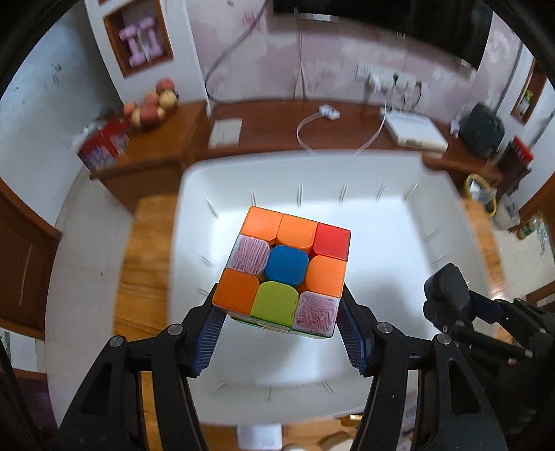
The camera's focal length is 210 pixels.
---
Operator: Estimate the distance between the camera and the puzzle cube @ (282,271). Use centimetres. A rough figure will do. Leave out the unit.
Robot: 10
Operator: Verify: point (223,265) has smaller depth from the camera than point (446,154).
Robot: yes
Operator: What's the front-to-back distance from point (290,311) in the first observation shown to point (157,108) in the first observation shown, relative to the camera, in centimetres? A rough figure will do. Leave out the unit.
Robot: 54
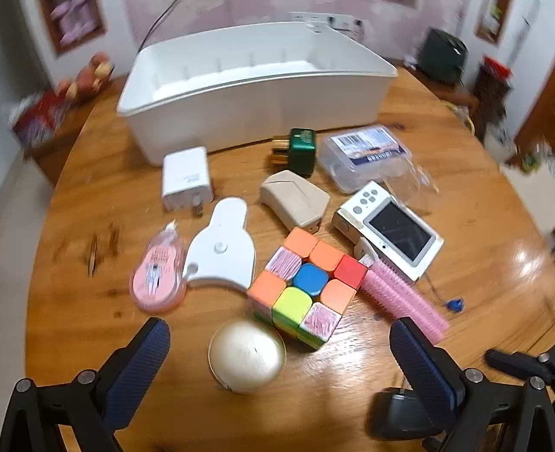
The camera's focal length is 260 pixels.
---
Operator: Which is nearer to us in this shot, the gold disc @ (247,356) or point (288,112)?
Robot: gold disc @ (247,356)
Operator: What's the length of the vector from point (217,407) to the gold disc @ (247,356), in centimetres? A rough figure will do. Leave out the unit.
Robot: 5
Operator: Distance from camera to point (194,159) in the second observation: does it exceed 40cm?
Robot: no
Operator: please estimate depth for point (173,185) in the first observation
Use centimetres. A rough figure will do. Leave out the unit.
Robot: 74
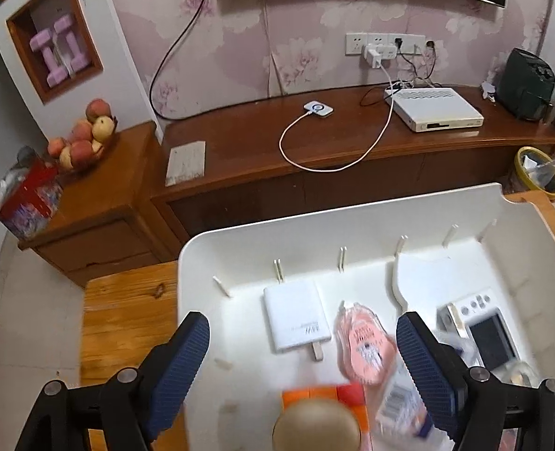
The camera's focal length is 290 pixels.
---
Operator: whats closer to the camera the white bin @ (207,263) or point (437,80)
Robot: white bin @ (207,263)
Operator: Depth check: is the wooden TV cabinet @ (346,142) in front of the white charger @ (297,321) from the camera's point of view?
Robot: no
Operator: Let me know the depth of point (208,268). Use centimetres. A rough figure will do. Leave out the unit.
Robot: 23
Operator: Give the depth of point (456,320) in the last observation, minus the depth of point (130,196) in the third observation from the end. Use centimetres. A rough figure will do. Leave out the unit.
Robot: -58
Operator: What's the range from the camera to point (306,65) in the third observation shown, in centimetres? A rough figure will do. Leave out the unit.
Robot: 92
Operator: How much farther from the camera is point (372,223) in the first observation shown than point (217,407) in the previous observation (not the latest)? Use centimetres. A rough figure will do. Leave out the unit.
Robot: 11
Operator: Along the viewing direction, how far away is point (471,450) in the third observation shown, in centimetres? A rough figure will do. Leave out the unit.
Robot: 4
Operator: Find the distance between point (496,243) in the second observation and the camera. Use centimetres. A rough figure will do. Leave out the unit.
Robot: 22
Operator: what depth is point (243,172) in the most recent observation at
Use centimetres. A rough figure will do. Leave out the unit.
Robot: 79
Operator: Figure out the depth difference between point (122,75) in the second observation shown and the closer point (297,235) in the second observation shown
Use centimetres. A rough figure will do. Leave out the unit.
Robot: 72
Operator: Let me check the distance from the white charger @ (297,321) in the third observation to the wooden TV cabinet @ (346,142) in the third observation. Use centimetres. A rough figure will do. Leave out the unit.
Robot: 70
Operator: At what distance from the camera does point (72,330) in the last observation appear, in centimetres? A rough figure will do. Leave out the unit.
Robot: 95
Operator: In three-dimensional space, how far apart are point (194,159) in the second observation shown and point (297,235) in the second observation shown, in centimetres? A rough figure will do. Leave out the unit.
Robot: 14
